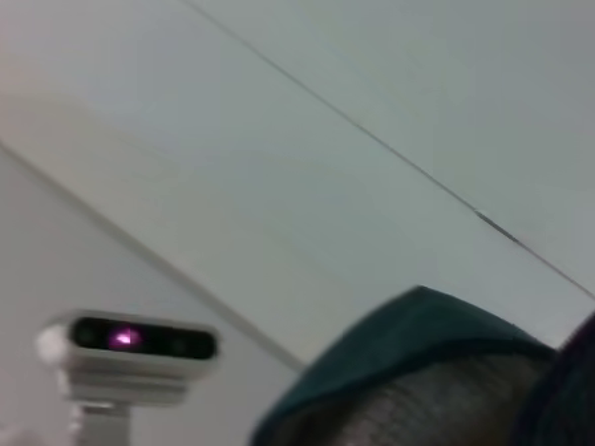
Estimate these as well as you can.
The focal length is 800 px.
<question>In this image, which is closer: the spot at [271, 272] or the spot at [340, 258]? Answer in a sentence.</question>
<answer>Comparing the spot at [271, 272] with the spot at [340, 258], the nearer to the camera is the spot at [340, 258].</answer>
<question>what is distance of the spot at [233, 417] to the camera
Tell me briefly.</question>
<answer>The depth of the spot at [233, 417] is 132.1cm.</answer>
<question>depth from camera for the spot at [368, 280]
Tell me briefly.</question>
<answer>The spot at [368, 280] lies at roughly 90.4cm from the camera.</answer>
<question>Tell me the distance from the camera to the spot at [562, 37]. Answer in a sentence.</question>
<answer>The distance between the camera and the spot at [562, 37] comes out to 48.1cm.</answer>
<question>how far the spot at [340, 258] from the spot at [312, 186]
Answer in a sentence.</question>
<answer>Taking depth into account, the spot at [340, 258] and the spot at [312, 186] are 12.7cm apart.</answer>
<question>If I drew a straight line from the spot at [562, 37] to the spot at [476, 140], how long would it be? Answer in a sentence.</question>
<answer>The distance of the spot at [562, 37] from the spot at [476, 140] is about 13.3cm.</answer>
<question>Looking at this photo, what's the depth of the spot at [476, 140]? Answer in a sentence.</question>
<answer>The distance from the camera to the spot at [476, 140] is 60.1cm.</answer>
